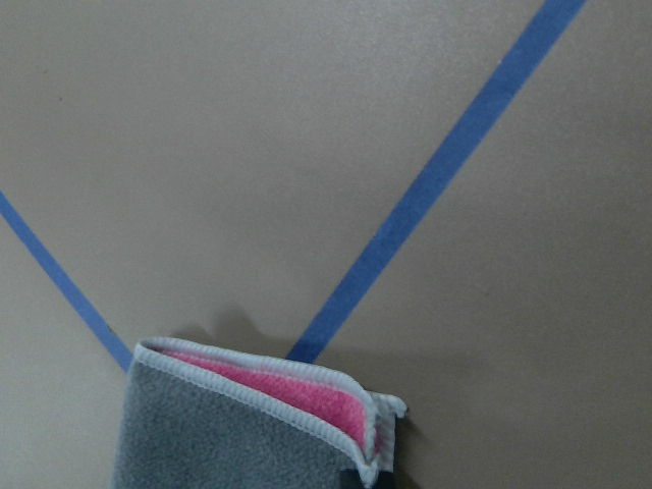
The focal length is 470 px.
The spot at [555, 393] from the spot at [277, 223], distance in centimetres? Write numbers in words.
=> Eleven centimetres
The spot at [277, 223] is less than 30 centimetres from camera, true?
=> Yes
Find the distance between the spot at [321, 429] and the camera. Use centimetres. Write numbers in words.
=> Sixteen centimetres
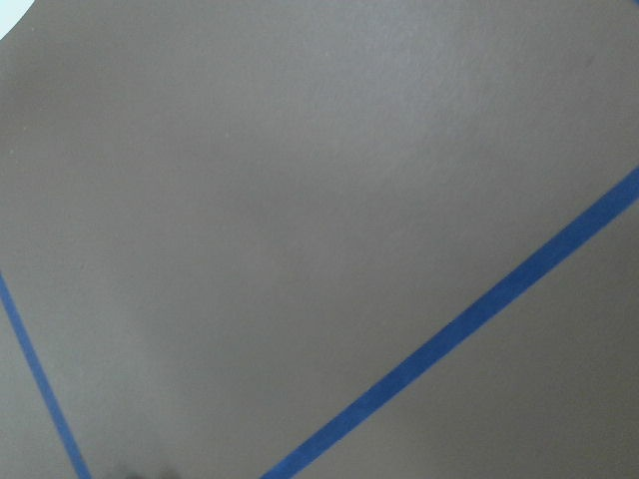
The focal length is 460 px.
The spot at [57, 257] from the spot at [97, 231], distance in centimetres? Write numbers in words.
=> Four centimetres
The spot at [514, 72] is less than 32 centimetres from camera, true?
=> Yes
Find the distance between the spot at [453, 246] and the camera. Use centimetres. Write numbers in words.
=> Twenty-two centimetres
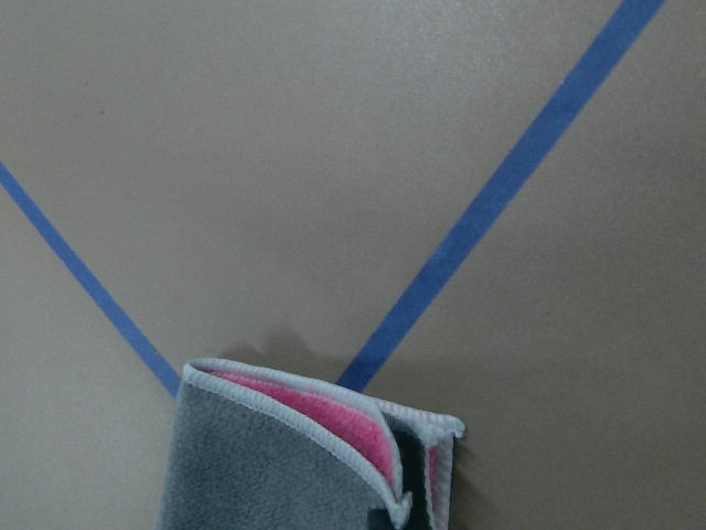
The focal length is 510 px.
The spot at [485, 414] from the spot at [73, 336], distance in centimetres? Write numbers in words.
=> Twenty-two centimetres
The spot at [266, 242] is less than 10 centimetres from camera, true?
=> No
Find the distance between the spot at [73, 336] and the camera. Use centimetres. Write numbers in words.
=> Twenty-seven centimetres
